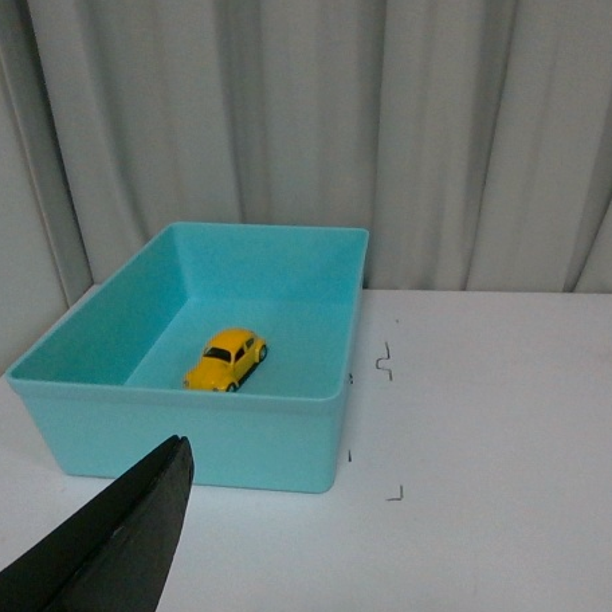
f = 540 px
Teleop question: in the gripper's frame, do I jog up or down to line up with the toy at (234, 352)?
down
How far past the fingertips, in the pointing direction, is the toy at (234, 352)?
0.337 meters
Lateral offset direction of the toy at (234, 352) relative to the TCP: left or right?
left
